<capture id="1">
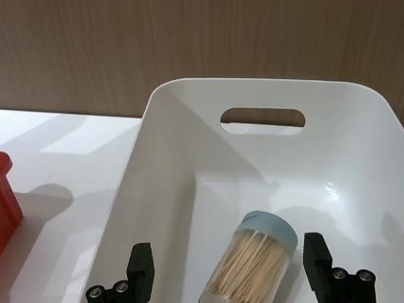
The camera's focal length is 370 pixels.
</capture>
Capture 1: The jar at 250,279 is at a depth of ten inches.
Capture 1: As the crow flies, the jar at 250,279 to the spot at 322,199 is six inches.
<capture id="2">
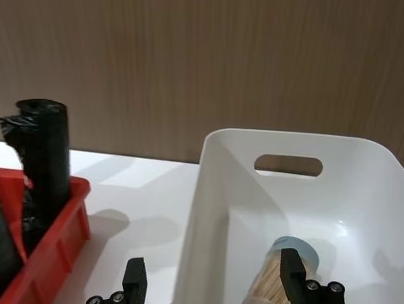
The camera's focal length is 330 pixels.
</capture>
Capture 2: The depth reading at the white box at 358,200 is fifteen inches.
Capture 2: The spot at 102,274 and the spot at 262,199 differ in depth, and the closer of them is the spot at 102,274.
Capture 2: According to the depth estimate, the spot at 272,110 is eighteen inches from the camera.
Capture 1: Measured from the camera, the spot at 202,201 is fifteen inches away.
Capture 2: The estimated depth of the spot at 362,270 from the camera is fourteen inches.
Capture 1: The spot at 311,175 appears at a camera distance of fifteen inches.
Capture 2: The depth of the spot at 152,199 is eighteen inches.
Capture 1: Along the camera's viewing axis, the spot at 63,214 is fifteen inches out.
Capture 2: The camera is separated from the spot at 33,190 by thirteen inches.
